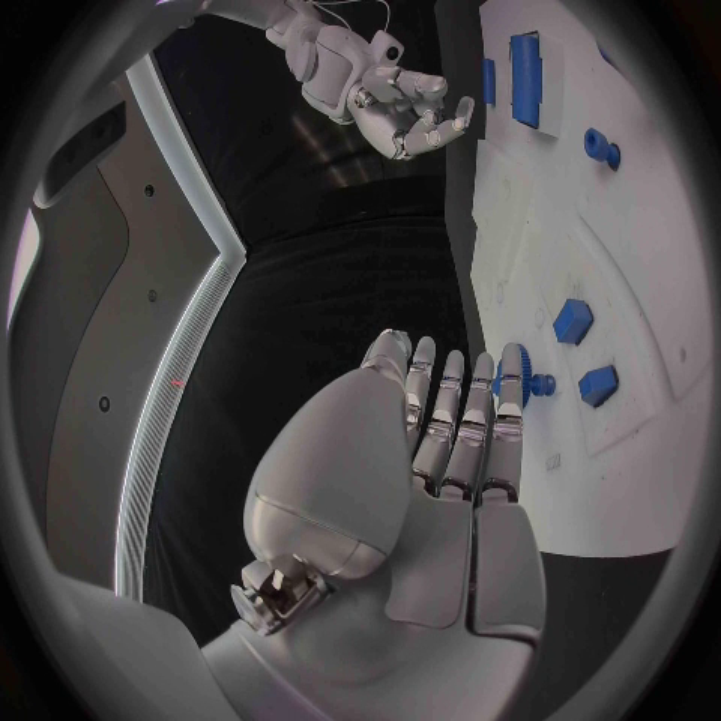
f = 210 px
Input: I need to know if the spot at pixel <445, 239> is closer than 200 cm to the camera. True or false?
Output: true
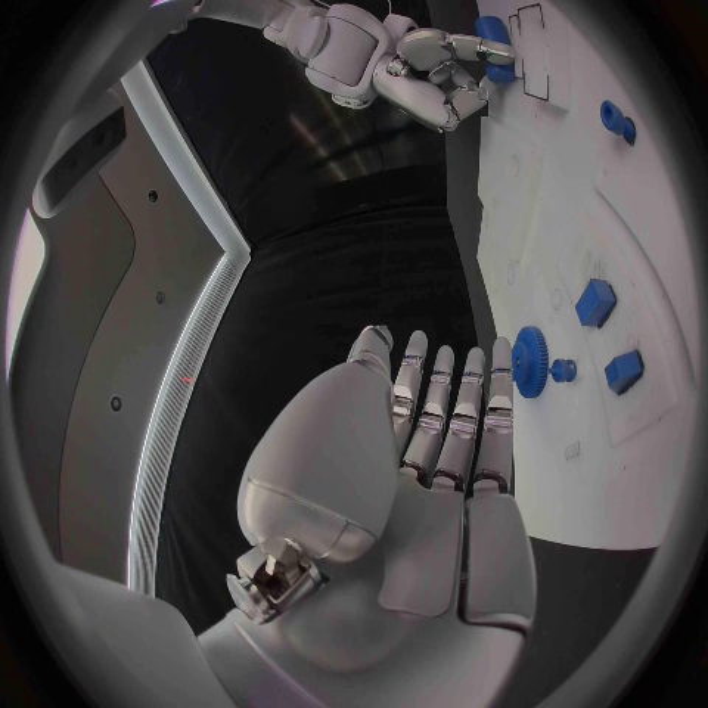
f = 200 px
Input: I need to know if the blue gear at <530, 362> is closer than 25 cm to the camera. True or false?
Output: true
